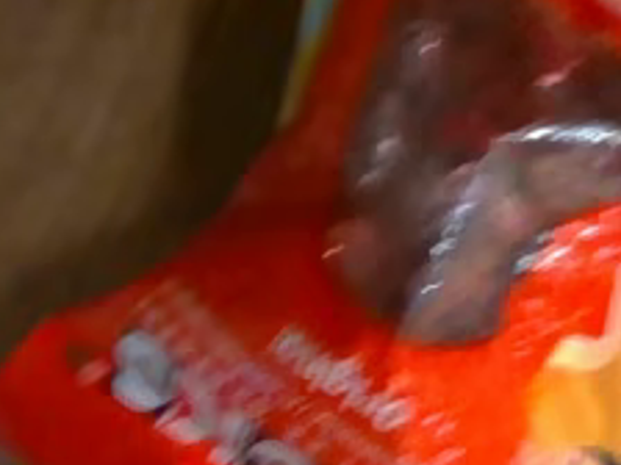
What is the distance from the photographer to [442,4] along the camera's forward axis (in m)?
0.19

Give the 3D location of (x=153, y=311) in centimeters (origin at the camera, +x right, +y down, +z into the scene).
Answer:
(-3.0, 1.6, 18.9)

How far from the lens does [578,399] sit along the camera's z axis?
7.99 inches

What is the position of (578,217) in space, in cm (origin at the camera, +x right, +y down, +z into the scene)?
(5.7, -0.3, 18.6)

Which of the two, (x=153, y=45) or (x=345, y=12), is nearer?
(x=345, y=12)

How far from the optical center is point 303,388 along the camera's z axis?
0.588ft

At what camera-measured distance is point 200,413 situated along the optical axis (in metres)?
0.18

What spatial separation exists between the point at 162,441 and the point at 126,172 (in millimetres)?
78

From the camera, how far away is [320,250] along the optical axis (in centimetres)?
18.7

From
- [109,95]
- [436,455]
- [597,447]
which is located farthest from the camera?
[109,95]

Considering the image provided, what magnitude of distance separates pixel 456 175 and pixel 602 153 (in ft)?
0.10

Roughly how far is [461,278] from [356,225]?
0.02 metres

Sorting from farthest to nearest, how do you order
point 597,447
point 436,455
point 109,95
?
point 109,95 → point 597,447 → point 436,455

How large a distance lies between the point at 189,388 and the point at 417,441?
1.80 inches

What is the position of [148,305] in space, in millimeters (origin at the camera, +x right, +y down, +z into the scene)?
(-31, 15, 190)

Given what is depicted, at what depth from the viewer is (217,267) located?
19.2 cm

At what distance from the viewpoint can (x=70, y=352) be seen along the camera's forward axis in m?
0.19

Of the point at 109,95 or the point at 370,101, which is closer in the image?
the point at 370,101

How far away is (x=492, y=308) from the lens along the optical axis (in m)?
0.18

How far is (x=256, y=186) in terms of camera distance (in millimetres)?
210

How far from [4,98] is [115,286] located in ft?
0.17

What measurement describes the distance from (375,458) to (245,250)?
0.05 metres

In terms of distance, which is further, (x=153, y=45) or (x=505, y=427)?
(x=153, y=45)
